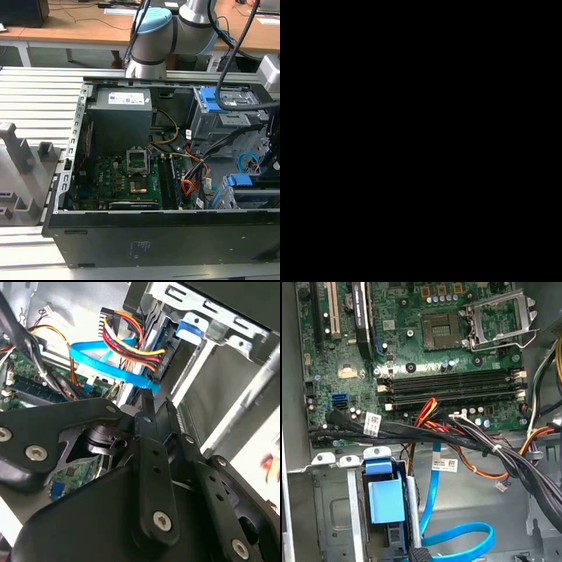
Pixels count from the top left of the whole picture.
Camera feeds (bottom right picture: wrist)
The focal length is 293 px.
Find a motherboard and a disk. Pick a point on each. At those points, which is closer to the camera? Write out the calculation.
Motherboard: at (428, 336), depth ≈ 32.6 cm
Disk: at (386, 500), depth ≈ 18.4 cm
Depths: 18.4 < 32.6
Closer: disk
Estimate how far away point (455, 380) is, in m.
0.318
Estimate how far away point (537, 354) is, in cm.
33.4
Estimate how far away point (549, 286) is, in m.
0.273
